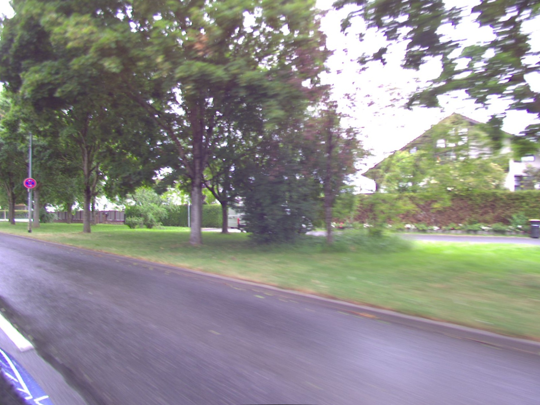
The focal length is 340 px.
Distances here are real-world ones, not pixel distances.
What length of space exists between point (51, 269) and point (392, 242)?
10.4 m

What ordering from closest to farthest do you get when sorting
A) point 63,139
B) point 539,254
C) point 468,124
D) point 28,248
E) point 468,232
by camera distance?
point 468,124 → point 539,254 → point 28,248 → point 63,139 → point 468,232

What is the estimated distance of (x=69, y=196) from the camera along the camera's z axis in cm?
2921

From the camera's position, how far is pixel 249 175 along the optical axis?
39.9 ft

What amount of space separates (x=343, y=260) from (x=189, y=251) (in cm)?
552

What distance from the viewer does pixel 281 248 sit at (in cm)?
1186

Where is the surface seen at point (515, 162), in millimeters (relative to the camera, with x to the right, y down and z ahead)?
(7669, -1217, 10264)

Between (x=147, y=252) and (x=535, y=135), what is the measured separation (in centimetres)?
1157

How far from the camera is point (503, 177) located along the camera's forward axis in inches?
414

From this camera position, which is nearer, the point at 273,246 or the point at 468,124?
the point at 468,124

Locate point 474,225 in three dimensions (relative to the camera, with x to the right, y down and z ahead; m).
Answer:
(14.17, 1.56, 22.90)

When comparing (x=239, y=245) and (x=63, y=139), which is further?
(x=63, y=139)

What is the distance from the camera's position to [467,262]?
9.03 m

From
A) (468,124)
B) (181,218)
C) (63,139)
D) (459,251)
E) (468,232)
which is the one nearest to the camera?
(468,124)

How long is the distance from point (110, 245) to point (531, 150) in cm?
1563

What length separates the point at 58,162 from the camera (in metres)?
23.0

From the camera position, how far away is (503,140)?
8799mm

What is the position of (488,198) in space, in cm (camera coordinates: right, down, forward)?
(1490, -24, 2245)

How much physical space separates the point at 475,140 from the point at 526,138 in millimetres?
1282

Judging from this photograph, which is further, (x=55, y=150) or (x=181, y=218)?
(x=181, y=218)

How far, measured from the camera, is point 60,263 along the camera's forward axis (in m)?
10.0

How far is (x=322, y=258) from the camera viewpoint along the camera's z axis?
9.82m

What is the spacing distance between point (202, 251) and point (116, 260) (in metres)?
2.81
